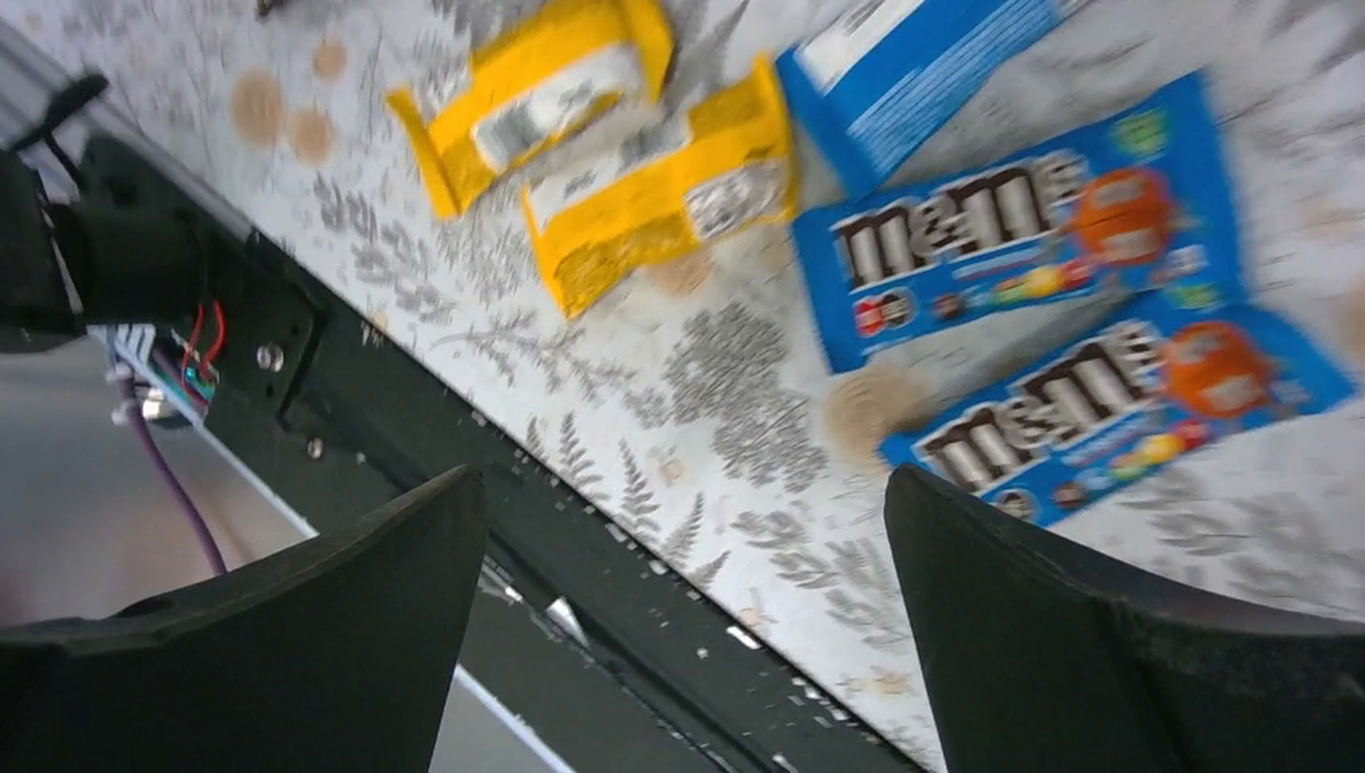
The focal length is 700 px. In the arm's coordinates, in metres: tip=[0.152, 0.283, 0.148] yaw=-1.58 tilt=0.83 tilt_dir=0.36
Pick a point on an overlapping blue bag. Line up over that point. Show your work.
Overlapping blue bag: pixel (894, 68)
Spot straight below the gripper: (818, 400)
Gap right in the image ≈ 0.029 m
Gap up in the image ≈ 0.120 m
Image right, in the arm's axes = (cos(yaw), sin(yaw)) = (cos(-1.58), sin(-1.58)) = (-0.009, -1.000)
Image up, in the arm's axes = (-sin(yaw), cos(yaw)) = (1.000, -0.009)
Move = gap right * image right + gap up * image up = 0.029 * (-0.009, -1.000) + 0.120 * (1.000, -0.009) = (0.120, -0.030) m
Target = tip + move = (0.152, 0.283) + (0.120, -0.030) = (0.272, 0.253) m
Length of the move = sqrt(0.120^2 + (-0.030)^2) = 0.124 m
Lined up already (within 0.02 m)? 0.124 >= 0.02, so no
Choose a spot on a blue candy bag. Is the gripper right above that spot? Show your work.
Blue candy bag: pixel (1101, 213)
Spot straight below the gripper: (818, 400)
Gap right in the image ≈ 0.094 m
Gap up in the image ≈ 0.067 m
Image right, in the arm's axes = (cos(yaw), sin(yaw)) = (cos(-1.58), sin(-1.58)) = (-0.009, -1.000)
Image up, in the arm's axes = (-sin(yaw), cos(yaw)) = (1.000, -0.009)
Move = gap right * image right + gap up * image up = 0.094 * (-0.009, -1.000) + 0.067 * (1.000, -0.009) = (0.066, -0.095) m
Target = tip + move = (0.152, 0.283) + (0.066, -0.095) = (0.218, 0.188) m
Length of the move = sqrt(0.066^2 + (-0.095)^2) = 0.116 m
Lined up (within 0.02 m)? 0.116 >= 0.02, so no
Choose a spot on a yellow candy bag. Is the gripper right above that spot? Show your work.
Yellow candy bag: pixel (694, 181)
Spot straight below the gripper: (818, 400)
Gap right in the image ≈ -0.044 m
Gap up in the image ≈ 0.086 m
Image right, in the arm's axes = (cos(yaw), sin(yaw)) = (cos(-1.58), sin(-1.58)) = (-0.009, -1.000)
Image up, in the arm's axes = (-sin(yaw), cos(yaw)) = (1.000, -0.009)
Move = gap right * image right + gap up * image up = -0.044 * (-0.009, -1.000) + 0.086 * (1.000, -0.009) = (0.086, 0.043) m
Target = tip + move = (0.152, 0.283) + (0.086, 0.043) = (0.238, 0.326) m
Length of the move = sqrt(0.086^2 + 0.043^2) = 0.096 m
Lined up (within 0.02 m)? 0.096 >= 0.02, so no
